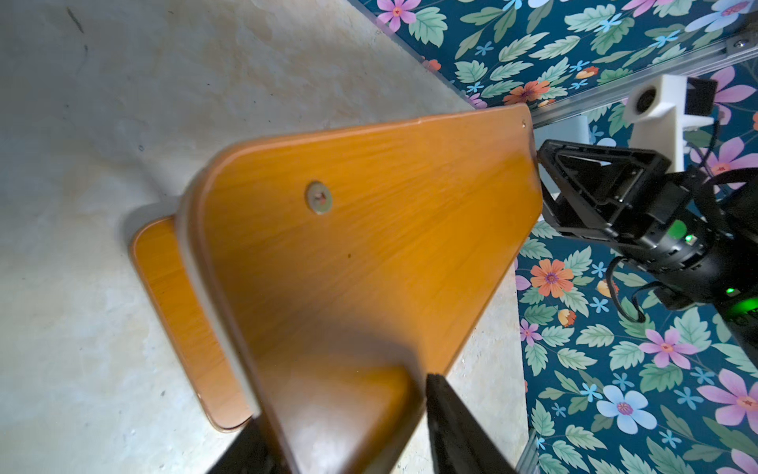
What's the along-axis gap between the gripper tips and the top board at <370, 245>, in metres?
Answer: about 0.012 metres
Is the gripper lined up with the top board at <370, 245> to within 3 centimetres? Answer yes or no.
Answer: no
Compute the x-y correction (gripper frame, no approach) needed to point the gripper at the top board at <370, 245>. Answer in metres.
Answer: 0.001 metres to the right, 0.048 metres up
